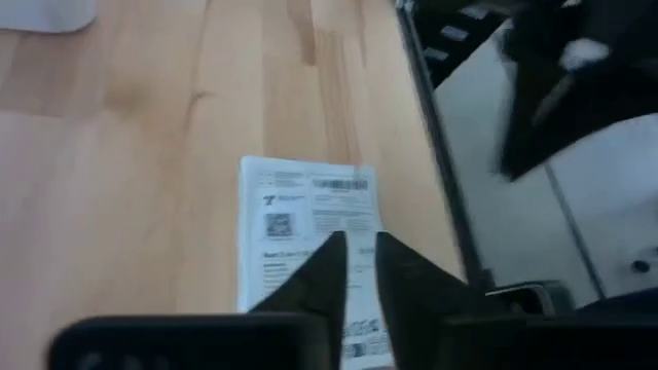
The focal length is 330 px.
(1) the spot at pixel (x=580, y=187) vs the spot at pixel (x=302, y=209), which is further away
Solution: The spot at pixel (x=580, y=187)
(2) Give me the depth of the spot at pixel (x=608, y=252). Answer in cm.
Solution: 167.2cm
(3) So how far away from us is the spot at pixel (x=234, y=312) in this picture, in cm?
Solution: 17.5cm
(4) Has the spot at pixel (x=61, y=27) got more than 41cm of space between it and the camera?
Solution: No
